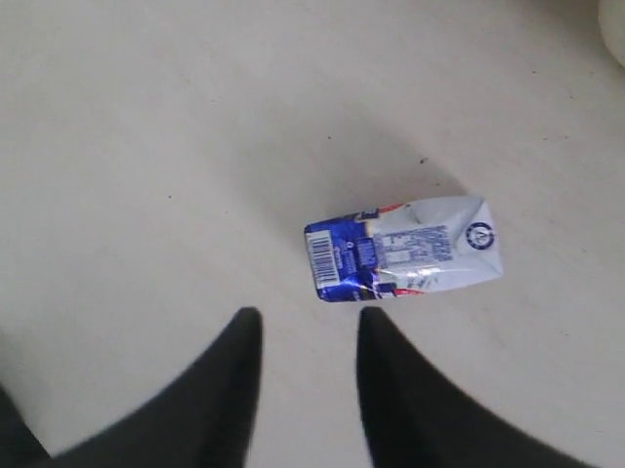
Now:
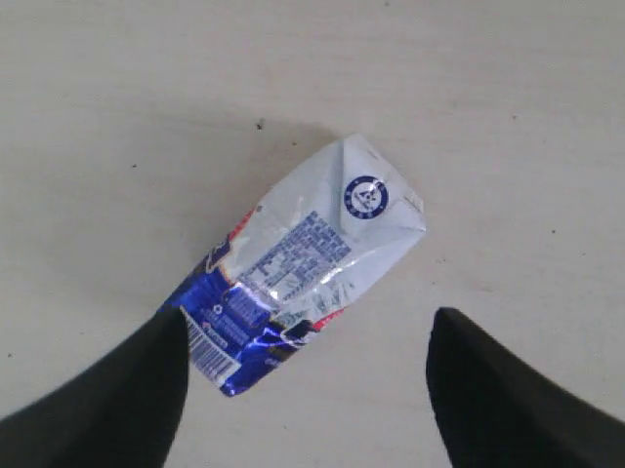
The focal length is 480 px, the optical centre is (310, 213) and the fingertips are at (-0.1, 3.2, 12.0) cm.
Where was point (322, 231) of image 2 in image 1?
[442, 239]
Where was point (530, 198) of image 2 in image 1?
[563, 305]
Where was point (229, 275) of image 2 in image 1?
[369, 230]
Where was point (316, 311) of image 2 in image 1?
[405, 282]
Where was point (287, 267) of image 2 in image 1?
[407, 246]
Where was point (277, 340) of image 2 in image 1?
[369, 286]
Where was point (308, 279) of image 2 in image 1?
[415, 260]
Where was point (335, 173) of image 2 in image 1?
[470, 212]
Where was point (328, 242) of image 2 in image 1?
[441, 247]
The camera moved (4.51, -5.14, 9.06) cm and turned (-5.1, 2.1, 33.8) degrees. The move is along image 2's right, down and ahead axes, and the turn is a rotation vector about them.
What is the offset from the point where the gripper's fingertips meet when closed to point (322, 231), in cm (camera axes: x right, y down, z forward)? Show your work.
In image 1: (442, 239)
Lens distortion: small
Corrected for the turn = (442, 239) rotated by (5.1, -2.1, -33.8) degrees = (405, 126)
Shift in y = 126 − 231 = -105 px
Pixels from centre = 126 − 213 = -87 px
Depth = (focal length × move down − pixels from centre × move ahead) / shift = (480 × (-5.14) − (-87) × 9.06) / (-105) = (-2467.2 − (-788.22)) / (-105) = -1678.98 / (-105) = 16.0 cm
Right of the camera = (x − centre x) × depth / focal length = (322 − 310) × 16.0 / 480 = 0.4 cm
Down from the camera = (y − centre y) × depth / focal length = (231 − 213) × 16.0 / 480 = 0.6 cm
Offset = (right, down, depth) − fingertips = (0.4, 0.6, 16.0) − (-0.1, 3.2, 12.0) = (0.5, -2.6, 4.0) cm
Is that point where the fingertips would close? no
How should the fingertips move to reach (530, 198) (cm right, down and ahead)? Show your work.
In image 1: (563, 305)
Lens distortion: small
Corrected for the turn = (563, 305) rotated by (5.1, -2.1, -33.8) degrees = (538, 115)
Shift in y = 115 − 198 = -83 px
Pixels from centre = 115 − 213 = -98 px
Depth = (focal length × move down − pixels from centre × move ahead) / shift = (480 × (-5.14) − (-98) × 9.06) / (-83) = (-2467.2 − (-887.88)) / (-83) = -1579.32 / (-83) = 19.0 cm
Right of the camera = (x − centre x) × depth / focal length = (530 − 310) × 19.0 / 480 = 8.7 cm
Down from the camera = (y − centre y) × depth / focal length = (198 − 213) × 19.0 / 480 = -0.6 cm
Offset = (right, down, depth) − fingertips = (8.7, -0.6, 19.0) − (-0.1, 3.2, 12.0) = (8.8, -3.8, 7.0) cm
Is that point where the fingertips would close? no
